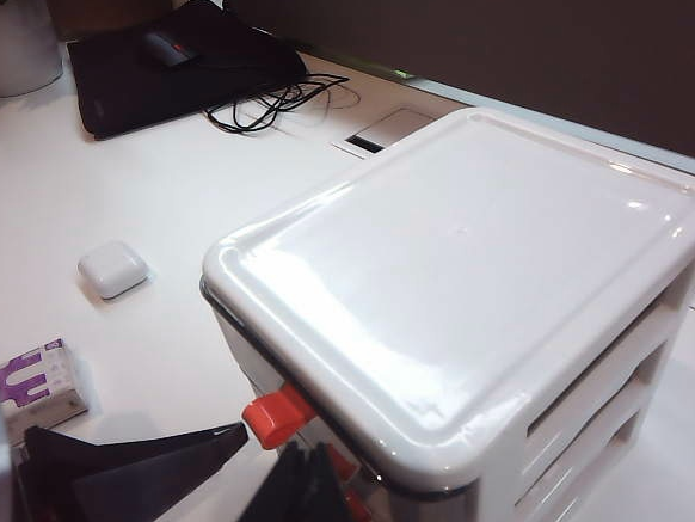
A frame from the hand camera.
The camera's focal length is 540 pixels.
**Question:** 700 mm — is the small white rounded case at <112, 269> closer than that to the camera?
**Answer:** Yes.

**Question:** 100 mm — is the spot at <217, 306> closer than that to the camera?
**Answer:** No.

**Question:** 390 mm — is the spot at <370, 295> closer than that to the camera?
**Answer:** Yes.

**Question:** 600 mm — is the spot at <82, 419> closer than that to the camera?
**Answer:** Yes.

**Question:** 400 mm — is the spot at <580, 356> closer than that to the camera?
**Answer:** Yes.

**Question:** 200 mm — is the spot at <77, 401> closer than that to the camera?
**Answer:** No.

